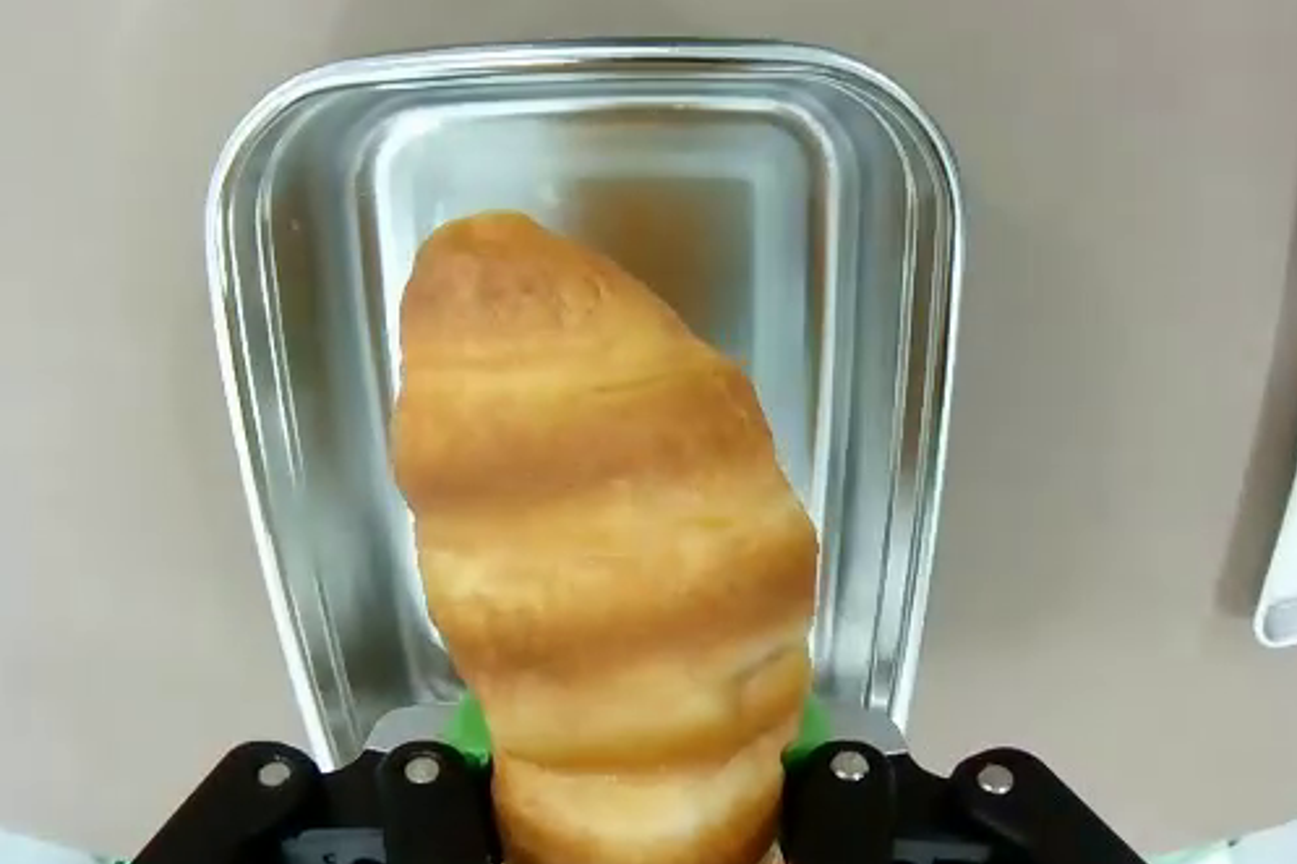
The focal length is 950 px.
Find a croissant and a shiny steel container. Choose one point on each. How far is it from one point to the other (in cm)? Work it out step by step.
Croissant: at (614, 533), depth: about 10.0 cm
Shiny steel container: at (765, 181), depth: about 19.8 cm
Gap across the image: about 6.1 cm
Depth gap = 19.8 - 10.0 = 9.8 cm
Straight-line distance = sqrt(gap across the image^2 + depth gap^2) = sqrt(6.1^2 + 9.8^2) = 11.5 cm
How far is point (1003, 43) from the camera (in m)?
0.19
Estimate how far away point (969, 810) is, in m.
0.09
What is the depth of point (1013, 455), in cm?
22.7
